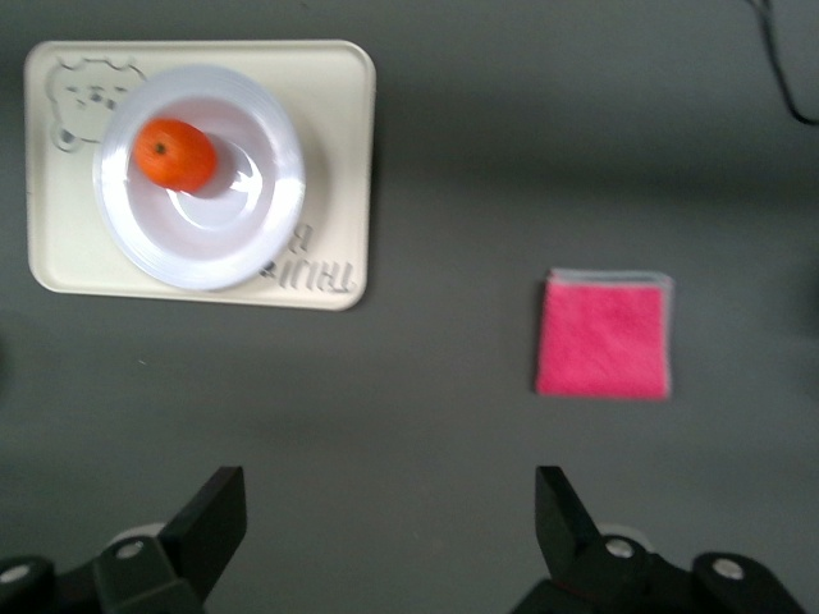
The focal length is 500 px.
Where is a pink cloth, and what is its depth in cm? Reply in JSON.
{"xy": [604, 333], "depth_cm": 46.6}
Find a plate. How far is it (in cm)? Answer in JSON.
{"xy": [209, 239], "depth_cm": 52.8}
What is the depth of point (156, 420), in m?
0.552
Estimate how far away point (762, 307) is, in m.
0.466
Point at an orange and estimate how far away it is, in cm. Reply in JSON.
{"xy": [174, 154], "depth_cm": 46.5}
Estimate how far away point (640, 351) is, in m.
0.464
